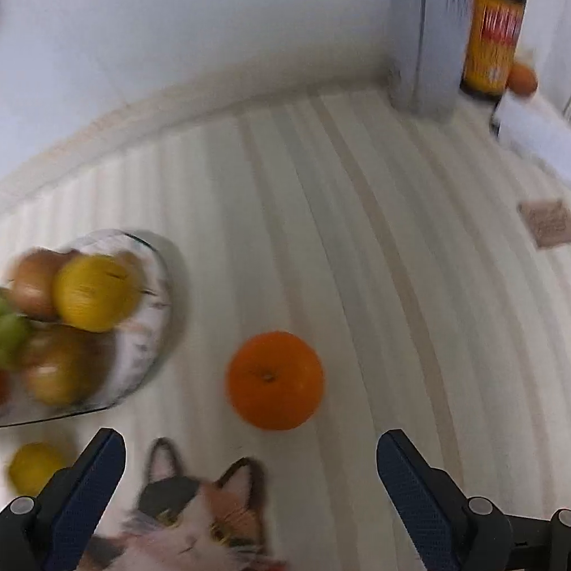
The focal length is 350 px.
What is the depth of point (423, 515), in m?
0.07
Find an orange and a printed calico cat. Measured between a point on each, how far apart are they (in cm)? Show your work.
Orange: at (275, 376), depth ≈ 20.3 cm
Printed calico cat: at (190, 533), depth ≈ 23.2 cm
Gap in the image plane ≈ 13.9 cm
Depth gap = 23.2 - 20.3 = 2.9 cm
Distance = √(gap in the image plane² + depth gap²) = √(13.9² + 2.9²) = 14.2 cm
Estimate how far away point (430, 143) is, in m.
0.27
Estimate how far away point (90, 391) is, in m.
0.24
